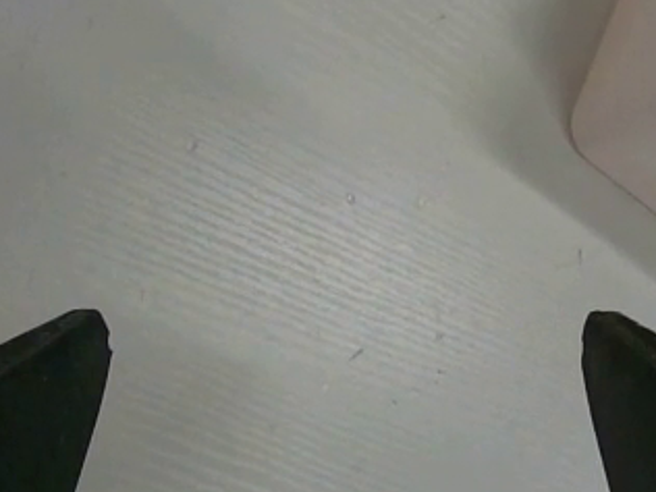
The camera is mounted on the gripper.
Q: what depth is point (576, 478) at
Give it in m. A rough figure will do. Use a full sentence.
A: The camera sees point (576, 478) at a depth of 0.27m.
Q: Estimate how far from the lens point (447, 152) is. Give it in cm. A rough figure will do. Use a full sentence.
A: In camera coordinates, point (447, 152) has a depth of 25cm.
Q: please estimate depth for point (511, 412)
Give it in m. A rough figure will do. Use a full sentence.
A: From the viewpoint of this photo, point (511, 412) is 0.26m away.
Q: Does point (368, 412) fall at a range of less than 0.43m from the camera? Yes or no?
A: Yes.
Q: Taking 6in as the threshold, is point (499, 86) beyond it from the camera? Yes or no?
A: Yes.
